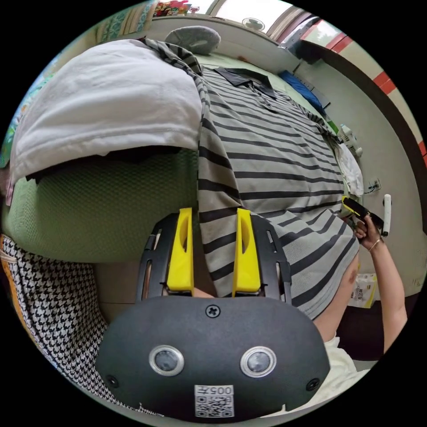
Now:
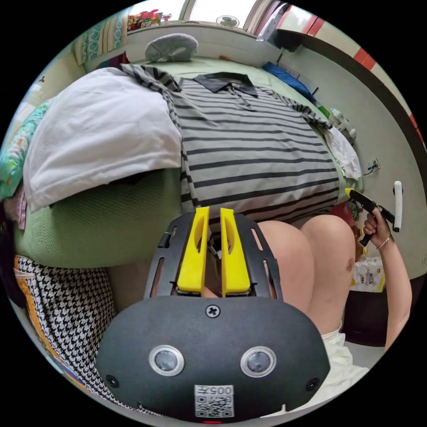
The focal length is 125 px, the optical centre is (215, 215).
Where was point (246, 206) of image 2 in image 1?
[267, 207]
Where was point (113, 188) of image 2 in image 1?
[109, 166]
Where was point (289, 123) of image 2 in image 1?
[305, 130]
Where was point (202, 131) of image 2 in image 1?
[225, 119]
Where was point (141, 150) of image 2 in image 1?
[158, 118]
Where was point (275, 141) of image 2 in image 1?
[293, 144]
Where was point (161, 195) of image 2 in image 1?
[171, 182]
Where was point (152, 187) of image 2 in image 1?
[161, 171]
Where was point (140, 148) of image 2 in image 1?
[158, 115]
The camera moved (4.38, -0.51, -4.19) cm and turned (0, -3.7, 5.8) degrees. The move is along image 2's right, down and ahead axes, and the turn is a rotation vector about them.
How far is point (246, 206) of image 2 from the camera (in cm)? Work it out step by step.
Same point in image 1: (267, 207)
Lens distortion: small
Corrected for the turn = (267, 207) rotated by (0, 3.7, -5.8) degrees = (276, 201)
Parallax in x = 276 - 246 = 30 px
Pixels from centre = 276 - 215 = 61 px
Depth = (focal length · move right - pixels from centre · move ahead) / parallax = (125 · 4.38 - 61 · (-4.19)) / 30 = (547.5 - (-255.59)) / 30 = 803.09 / 30 = 26.8 cm
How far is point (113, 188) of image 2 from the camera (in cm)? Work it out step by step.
Same point in image 1: (109, 166)
Lens distortion: too large to triangulate
Depth by eye ≈ 19.3 cm
